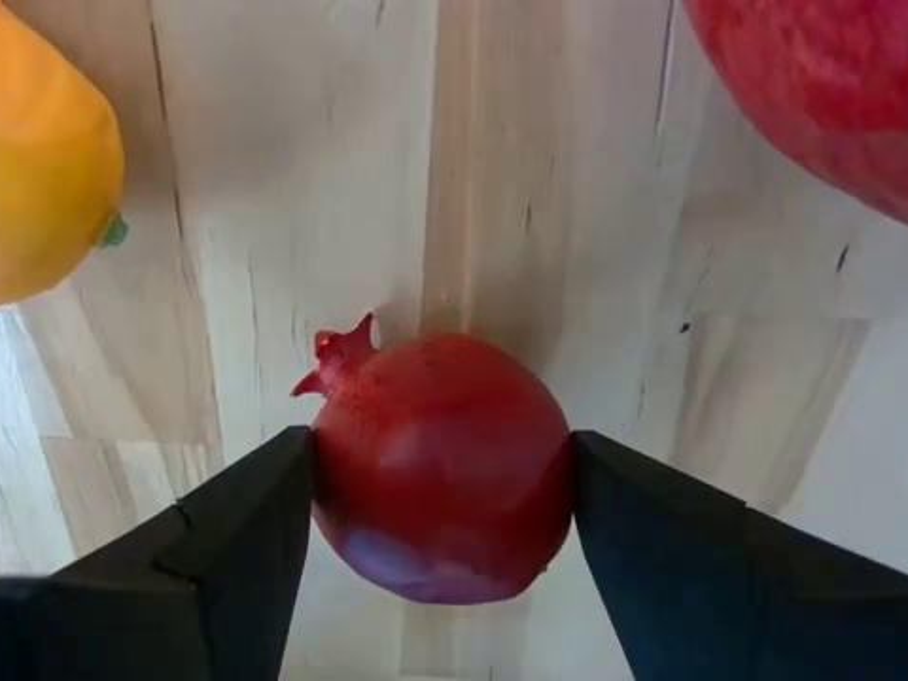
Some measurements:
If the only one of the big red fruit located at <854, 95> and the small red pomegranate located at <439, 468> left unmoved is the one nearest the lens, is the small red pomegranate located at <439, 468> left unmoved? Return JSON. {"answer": "no"}
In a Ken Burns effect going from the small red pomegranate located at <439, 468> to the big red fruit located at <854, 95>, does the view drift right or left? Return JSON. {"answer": "right"}
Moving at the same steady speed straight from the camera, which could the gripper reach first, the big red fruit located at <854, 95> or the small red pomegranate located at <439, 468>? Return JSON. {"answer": "the big red fruit"}
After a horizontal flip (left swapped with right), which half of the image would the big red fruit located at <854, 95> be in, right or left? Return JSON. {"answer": "left"}
